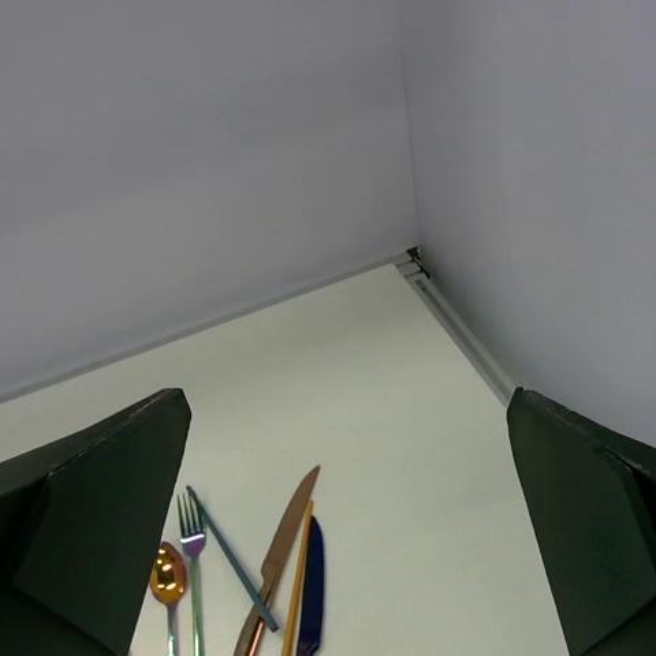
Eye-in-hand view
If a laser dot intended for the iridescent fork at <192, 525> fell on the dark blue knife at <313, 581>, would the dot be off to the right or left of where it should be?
right

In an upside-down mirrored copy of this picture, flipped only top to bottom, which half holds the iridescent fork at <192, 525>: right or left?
left

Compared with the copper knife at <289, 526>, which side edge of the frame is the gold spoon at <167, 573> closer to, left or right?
left

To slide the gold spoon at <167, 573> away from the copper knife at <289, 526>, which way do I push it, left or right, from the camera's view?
left

